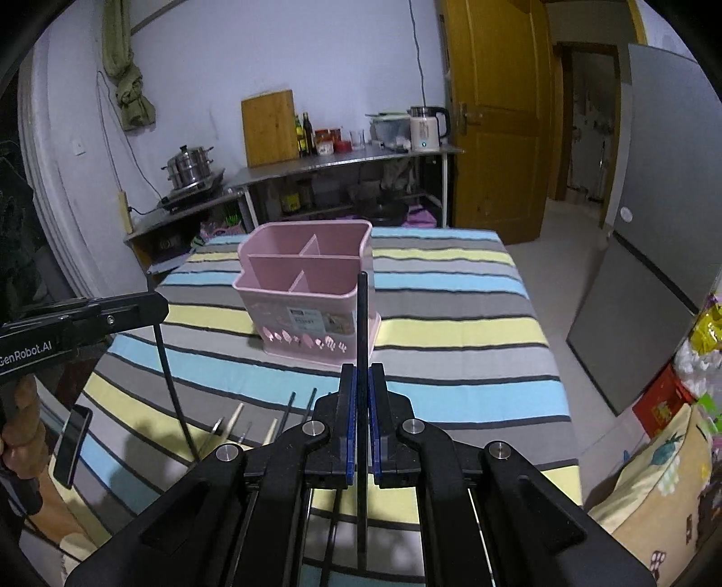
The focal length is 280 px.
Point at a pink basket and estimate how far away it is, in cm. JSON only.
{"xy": [294, 284], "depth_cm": 29.3}
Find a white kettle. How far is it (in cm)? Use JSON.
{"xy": [427, 135], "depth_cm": 115.3}
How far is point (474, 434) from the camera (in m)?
0.233
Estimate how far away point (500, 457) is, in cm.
6.2
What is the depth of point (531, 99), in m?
1.128
